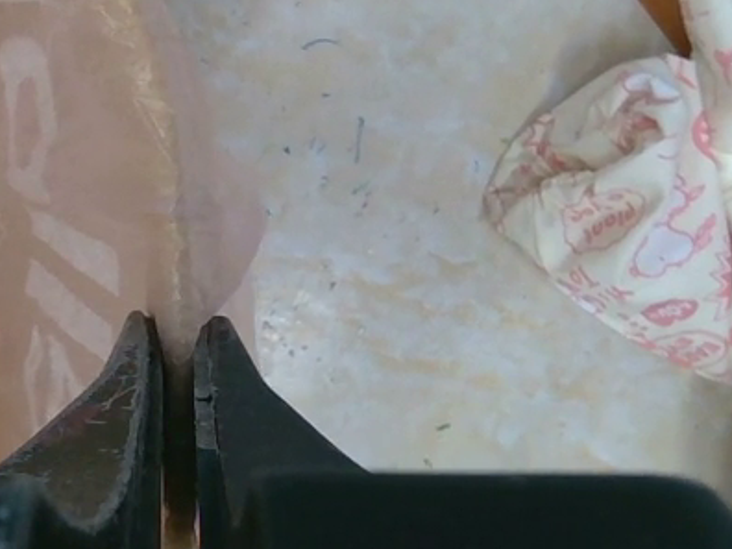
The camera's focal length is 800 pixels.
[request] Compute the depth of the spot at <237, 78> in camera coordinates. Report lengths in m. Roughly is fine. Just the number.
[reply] 0.40
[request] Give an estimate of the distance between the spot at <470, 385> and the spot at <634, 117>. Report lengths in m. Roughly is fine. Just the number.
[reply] 0.17
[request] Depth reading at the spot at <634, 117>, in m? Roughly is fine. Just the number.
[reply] 0.40
